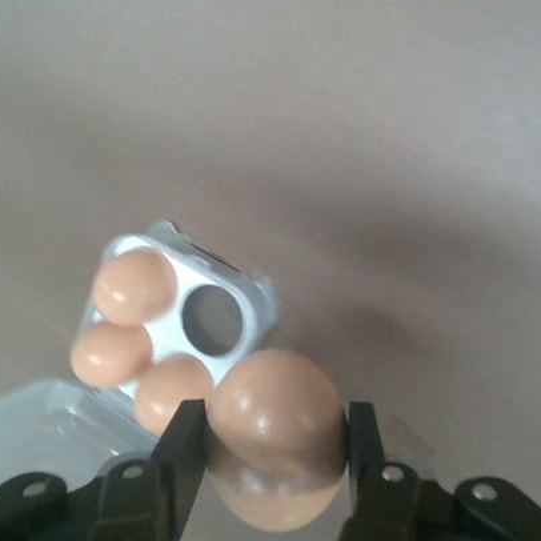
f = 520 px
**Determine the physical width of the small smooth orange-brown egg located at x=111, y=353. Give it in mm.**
44 mm wide.

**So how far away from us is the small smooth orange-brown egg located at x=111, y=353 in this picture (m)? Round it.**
That's 0.28 m.

